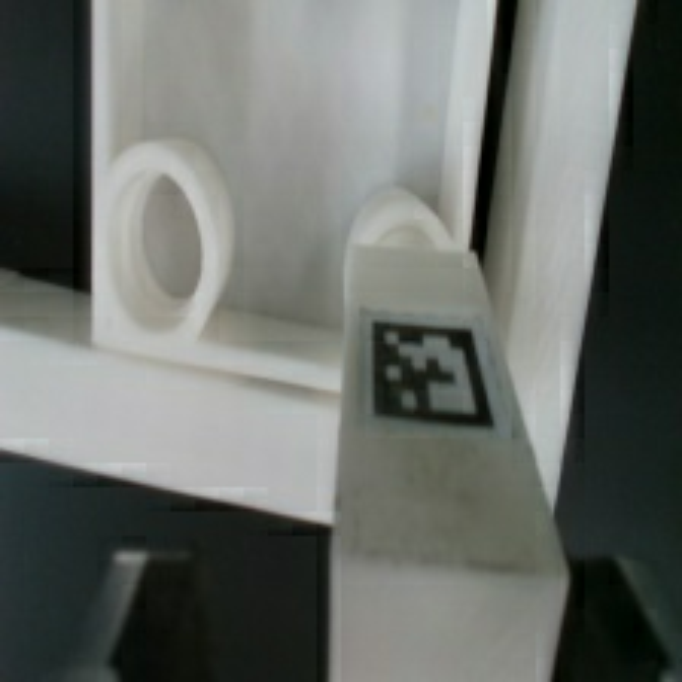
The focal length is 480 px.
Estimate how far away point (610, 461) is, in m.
0.175
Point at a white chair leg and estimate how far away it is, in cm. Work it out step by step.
Position in the image: (442, 458)
Edge pixels: (339, 464), (534, 464)
Size in pixels = 534 - 339 = 195 px
Real size ~ 3.0 cm
Depth = focal length * real size / size in pixels = 480 * 3.0 / 195 = 7.4 cm
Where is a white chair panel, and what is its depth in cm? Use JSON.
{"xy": [260, 290], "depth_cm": 16.1}
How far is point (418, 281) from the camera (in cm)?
10.8
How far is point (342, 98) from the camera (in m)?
0.154
